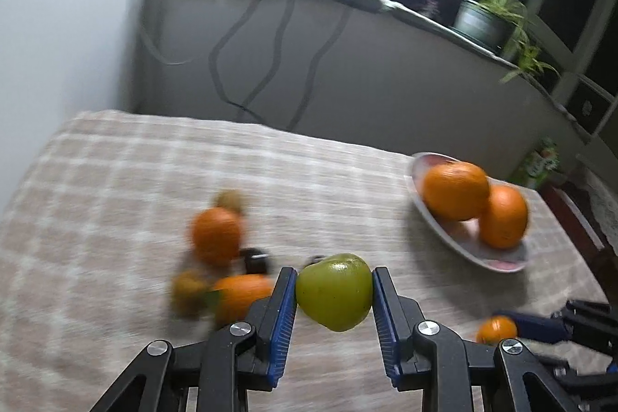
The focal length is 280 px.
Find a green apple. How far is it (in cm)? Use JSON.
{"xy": [334, 291], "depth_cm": 10.5}
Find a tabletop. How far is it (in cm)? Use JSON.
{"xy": [111, 183], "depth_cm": 18.6}
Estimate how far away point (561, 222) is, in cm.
74.0
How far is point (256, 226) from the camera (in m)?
0.21
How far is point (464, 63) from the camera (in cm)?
57.2
